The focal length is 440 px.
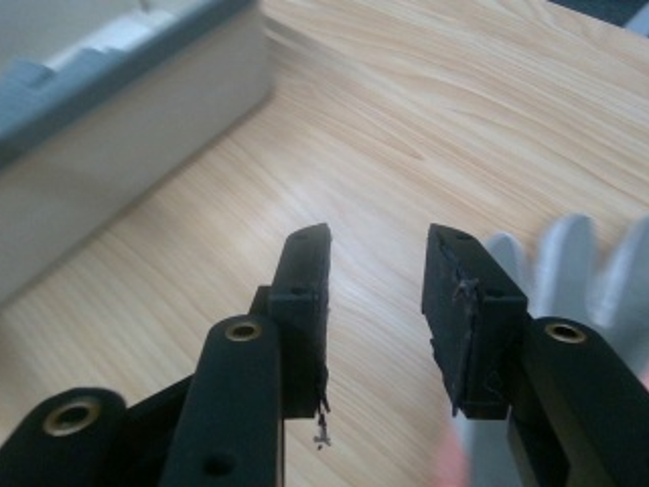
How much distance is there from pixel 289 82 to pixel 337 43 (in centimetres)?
5.4

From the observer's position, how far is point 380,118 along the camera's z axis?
0.292 m

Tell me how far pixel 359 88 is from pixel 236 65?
0.090 m

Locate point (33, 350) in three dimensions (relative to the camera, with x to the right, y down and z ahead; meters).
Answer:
(-0.152, 0.056, 0.233)

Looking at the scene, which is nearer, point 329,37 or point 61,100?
point 61,100

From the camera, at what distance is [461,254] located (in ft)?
0.290

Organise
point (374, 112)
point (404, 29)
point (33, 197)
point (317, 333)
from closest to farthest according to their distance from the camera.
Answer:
point (317, 333), point (33, 197), point (374, 112), point (404, 29)

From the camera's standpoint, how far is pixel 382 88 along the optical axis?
306mm

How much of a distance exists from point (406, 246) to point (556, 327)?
171 millimetres

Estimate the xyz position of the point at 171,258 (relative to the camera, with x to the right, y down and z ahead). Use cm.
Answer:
(-8.7, 0.9, 25.2)

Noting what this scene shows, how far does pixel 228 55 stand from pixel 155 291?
14.0 centimetres

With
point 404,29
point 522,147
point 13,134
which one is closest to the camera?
point 13,134

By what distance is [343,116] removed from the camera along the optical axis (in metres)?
0.296

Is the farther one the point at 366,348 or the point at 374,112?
the point at 374,112

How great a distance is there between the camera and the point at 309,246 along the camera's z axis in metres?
0.095

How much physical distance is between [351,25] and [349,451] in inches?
11.98

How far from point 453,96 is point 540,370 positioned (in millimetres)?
266

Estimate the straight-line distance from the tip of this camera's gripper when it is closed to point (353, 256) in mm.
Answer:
130

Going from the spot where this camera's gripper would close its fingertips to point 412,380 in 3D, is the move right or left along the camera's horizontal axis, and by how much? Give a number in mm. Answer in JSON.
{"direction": "right", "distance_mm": 30}

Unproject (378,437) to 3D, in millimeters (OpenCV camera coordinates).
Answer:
(24, 86, 195)

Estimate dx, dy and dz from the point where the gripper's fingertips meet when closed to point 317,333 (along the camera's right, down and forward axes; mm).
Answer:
(-12, 9, -35)

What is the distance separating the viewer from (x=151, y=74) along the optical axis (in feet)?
0.724

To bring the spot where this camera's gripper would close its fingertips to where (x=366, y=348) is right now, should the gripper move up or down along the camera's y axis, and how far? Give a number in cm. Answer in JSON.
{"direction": "down", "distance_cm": 4.5}

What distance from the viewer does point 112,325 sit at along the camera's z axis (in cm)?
23.5

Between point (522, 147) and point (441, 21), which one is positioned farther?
point (441, 21)

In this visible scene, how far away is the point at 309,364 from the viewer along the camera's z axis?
0.078 metres

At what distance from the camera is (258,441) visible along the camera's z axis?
0.171 ft
